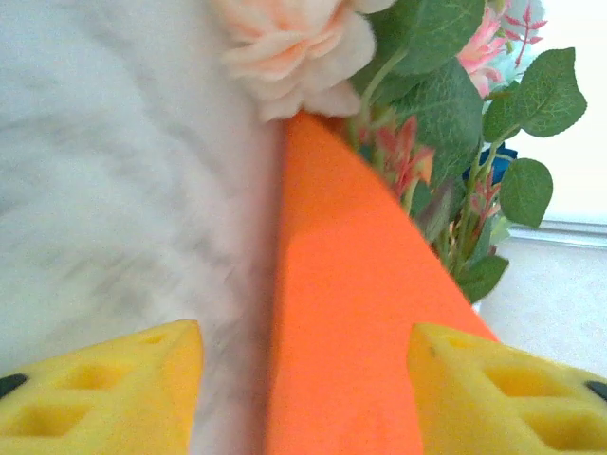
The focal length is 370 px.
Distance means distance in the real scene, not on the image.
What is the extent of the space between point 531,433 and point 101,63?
10.7 cm

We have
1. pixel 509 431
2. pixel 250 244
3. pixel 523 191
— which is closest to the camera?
pixel 509 431

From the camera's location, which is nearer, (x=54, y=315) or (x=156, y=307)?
(x=54, y=315)

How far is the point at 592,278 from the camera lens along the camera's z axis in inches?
22.72

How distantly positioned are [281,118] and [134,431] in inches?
4.18

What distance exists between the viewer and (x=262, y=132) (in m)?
0.129

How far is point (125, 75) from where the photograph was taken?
8.8cm

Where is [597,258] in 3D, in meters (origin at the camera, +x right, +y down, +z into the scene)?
(0.467, 0.051, 0.581)

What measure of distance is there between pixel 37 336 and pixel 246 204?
69 millimetres

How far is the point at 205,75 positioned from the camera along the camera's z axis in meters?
0.107

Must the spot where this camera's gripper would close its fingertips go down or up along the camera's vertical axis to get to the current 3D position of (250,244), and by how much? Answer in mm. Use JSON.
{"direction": "up", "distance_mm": 23}

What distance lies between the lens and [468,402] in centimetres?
6.3

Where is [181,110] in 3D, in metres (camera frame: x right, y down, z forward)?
(-0.033, -0.032, 0.102)

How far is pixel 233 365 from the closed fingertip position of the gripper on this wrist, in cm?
4.8

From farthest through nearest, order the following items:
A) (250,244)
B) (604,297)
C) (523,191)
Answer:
(604,297)
(523,191)
(250,244)

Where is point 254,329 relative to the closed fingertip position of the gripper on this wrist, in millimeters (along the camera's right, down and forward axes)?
(-19, 9, 42)

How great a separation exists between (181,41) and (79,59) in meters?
0.029

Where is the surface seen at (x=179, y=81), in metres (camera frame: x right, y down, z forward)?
(-0.033, -0.039, 0.100)

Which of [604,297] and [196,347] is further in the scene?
[604,297]

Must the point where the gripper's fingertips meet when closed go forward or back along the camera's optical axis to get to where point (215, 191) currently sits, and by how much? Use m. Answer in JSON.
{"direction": "forward", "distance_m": 0.020}

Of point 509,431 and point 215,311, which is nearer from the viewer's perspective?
point 509,431

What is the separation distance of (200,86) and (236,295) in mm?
68

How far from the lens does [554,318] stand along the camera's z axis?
587 mm

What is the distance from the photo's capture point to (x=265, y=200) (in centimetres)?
13.5

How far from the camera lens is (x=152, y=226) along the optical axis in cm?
9.9

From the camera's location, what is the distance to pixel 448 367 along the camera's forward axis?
71 mm

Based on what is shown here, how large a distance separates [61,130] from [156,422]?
63 millimetres
